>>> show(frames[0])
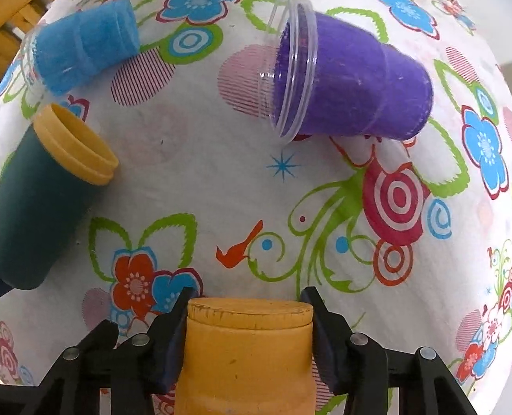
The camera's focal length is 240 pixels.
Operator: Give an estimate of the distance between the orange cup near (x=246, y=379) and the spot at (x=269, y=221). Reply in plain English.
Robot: The spot at (x=269, y=221) lies at a distance from the orange cup near (x=246, y=379) of about 8.4 cm.
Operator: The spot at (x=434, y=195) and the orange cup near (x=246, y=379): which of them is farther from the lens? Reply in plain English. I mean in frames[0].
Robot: From the camera's viewpoint, the farther of the spot at (x=434, y=195) and the orange cup near (x=246, y=379) is the spot at (x=434, y=195).
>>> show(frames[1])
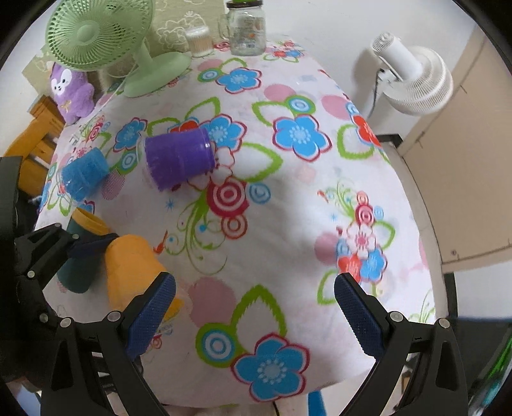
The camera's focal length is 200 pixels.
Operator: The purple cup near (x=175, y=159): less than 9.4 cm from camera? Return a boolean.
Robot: false
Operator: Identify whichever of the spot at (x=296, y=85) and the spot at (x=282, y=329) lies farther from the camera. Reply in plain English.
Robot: Of the spot at (x=296, y=85) and the spot at (x=282, y=329), the one farther from the camera is the spot at (x=296, y=85).
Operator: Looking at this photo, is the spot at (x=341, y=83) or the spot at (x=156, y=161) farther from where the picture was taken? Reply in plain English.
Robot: Of the spot at (x=341, y=83) and the spot at (x=156, y=161), the camera is farther from the spot at (x=341, y=83).
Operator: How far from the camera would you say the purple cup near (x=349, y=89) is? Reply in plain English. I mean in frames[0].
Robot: The camera depth at the purple cup near (x=349, y=89) is 8.5 cm.
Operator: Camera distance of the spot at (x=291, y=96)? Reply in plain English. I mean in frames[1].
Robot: The spot at (x=291, y=96) is at a depth of 28.5 cm.
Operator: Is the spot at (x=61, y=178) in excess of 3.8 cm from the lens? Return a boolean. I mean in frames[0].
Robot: true
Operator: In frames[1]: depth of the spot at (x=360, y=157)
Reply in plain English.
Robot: The distance between the lens and the spot at (x=360, y=157) is 24.4 cm.
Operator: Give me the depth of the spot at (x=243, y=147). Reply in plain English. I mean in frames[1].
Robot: The spot at (x=243, y=147) appears at a camera distance of 25.6 cm.
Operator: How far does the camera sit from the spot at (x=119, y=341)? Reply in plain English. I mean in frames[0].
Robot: By my estimate, the spot at (x=119, y=341) is 12.4 cm from the camera.
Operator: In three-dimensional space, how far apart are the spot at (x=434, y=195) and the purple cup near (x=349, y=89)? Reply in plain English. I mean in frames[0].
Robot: Between the spot at (x=434, y=195) and the purple cup near (x=349, y=89), the distance is 10.7 cm.
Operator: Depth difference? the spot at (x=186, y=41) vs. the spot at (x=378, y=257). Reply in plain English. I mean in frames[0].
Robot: The front-to-back separation from the spot at (x=378, y=257) back to the spot at (x=186, y=41) is 2.4 cm.
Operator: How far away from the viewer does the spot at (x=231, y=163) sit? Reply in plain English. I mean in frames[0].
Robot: The range from the camera to the spot at (x=231, y=163) is 13.9 cm.
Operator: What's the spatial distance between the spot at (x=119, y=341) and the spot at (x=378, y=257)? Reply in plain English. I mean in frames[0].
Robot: From the spot at (x=119, y=341) to the spot at (x=378, y=257) it is 17.5 cm.
